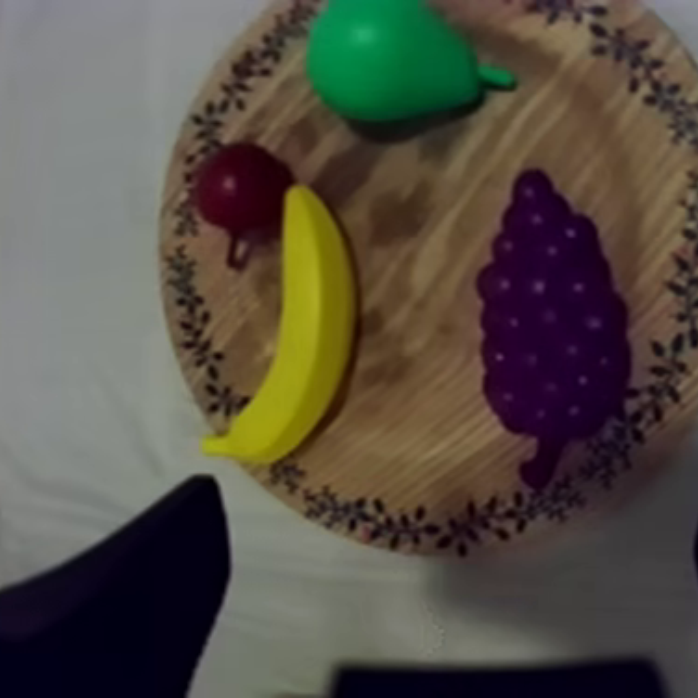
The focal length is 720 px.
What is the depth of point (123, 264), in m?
0.44
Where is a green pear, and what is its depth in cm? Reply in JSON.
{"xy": [387, 56], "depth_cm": 30.8}
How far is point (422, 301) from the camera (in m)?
0.37
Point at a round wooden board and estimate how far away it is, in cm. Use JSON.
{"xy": [418, 244], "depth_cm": 36.9}
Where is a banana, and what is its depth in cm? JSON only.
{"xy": [303, 323], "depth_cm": 35.3}
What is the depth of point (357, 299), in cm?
38.3
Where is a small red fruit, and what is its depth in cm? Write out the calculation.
Pixel: (242, 188)
Opposite edges: (220, 226), (268, 153)
Apparent size = sqrt((268 - 220)^2 + (226 - 153)^2) = 87 px
Real size ≈ 4.6 cm
Depth = focal length * real size / apparent size = 720 * 4.6 / 87 = 38.1 cm
